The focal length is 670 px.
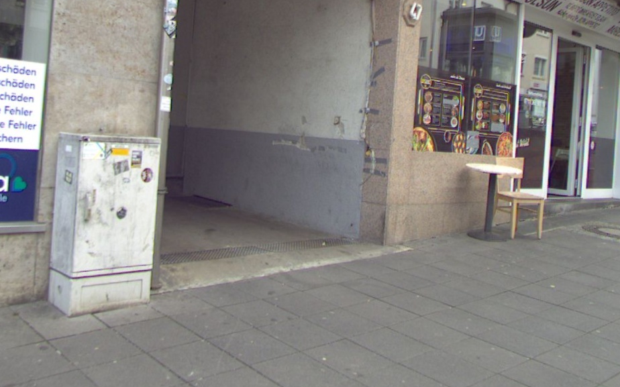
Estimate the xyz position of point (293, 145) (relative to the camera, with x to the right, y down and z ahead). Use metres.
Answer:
(-0.20, -0.54, 7.71)

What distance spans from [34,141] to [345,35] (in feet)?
12.9

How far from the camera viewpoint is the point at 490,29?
9390 millimetres

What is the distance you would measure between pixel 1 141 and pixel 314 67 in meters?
4.16

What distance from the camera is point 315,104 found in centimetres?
747

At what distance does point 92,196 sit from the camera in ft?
13.3

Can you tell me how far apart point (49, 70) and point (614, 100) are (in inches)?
402

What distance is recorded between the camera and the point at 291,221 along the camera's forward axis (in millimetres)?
7526

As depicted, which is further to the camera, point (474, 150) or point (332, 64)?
point (474, 150)

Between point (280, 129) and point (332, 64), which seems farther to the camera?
point (280, 129)

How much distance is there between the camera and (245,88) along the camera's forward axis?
8.29m

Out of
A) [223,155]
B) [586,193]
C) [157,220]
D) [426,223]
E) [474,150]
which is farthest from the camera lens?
[586,193]

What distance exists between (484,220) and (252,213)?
8.93ft

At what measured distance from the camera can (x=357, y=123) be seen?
23.2 feet

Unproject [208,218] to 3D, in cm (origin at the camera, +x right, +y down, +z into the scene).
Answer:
(-110, 27, 720)

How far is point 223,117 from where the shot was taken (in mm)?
8636

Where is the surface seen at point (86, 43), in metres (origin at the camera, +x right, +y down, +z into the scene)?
(-1.49, -0.96, 4.26)

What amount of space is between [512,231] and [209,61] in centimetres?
430

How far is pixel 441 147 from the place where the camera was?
741cm

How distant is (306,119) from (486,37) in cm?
336

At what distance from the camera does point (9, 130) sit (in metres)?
4.04

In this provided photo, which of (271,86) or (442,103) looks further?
(271,86)

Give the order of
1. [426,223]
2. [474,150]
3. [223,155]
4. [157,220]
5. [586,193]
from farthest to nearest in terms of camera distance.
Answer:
[586,193] > [223,155] > [474,150] > [426,223] > [157,220]
